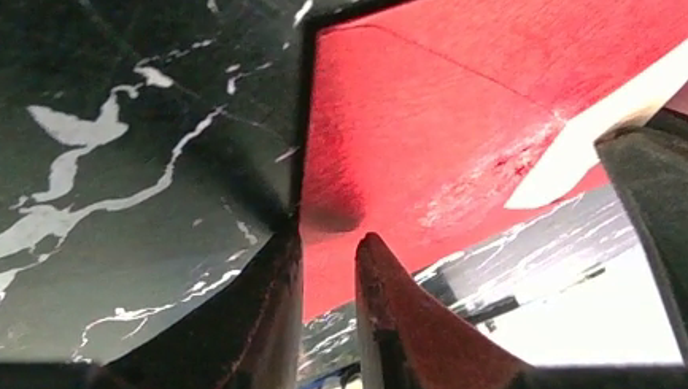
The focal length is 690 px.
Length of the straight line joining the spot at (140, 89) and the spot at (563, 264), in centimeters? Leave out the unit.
50.5

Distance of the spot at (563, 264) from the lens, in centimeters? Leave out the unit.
53.8

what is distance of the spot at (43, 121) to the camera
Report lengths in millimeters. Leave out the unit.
73

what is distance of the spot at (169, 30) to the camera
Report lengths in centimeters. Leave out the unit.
6.9

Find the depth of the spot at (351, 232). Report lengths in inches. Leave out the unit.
6.2

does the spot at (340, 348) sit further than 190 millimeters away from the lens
yes

